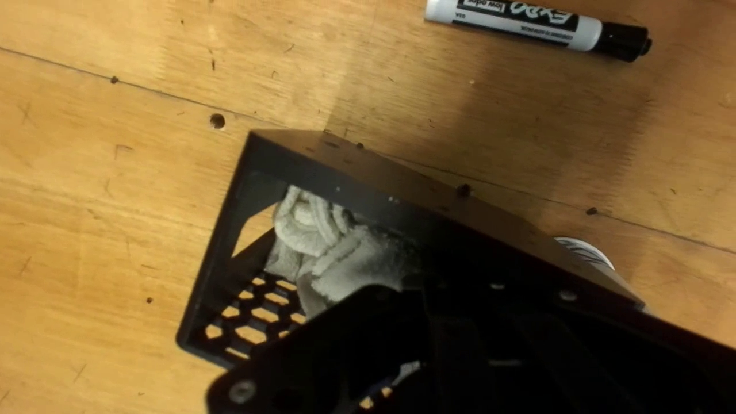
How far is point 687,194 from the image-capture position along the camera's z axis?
24.5cm

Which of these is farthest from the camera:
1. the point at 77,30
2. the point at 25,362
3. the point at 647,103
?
the point at 25,362

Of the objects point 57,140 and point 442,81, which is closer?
point 442,81

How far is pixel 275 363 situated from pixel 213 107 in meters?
0.208

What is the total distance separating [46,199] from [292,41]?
0.197 metres

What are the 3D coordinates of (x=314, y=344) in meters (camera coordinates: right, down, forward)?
(-0.013, 0.032, 0.099)

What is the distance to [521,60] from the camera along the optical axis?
0.239 metres

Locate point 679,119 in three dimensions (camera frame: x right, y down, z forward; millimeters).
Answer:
(175, -51, 238)

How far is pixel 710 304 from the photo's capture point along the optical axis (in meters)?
0.257

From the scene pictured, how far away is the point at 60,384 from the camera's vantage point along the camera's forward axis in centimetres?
31.1

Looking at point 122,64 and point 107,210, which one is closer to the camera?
point 122,64

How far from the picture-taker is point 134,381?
305 mm

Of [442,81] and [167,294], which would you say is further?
[167,294]

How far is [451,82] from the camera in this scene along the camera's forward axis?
0.245 metres

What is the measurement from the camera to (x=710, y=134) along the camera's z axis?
23.8 centimetres

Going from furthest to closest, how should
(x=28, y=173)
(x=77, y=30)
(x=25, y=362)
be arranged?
(x=25, y=362), (x=28, y=173), (x=77, y=30)

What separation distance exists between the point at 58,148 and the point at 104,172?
3.4 centimetres

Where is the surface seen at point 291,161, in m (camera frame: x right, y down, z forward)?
(-0.026, -0.016, 0.139)

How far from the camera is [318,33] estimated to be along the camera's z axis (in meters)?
0.246

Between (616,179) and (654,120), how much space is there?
38mm

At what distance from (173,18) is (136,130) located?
7.2 centimetres

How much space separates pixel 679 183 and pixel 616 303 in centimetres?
17.2

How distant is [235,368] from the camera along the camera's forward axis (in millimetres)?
92
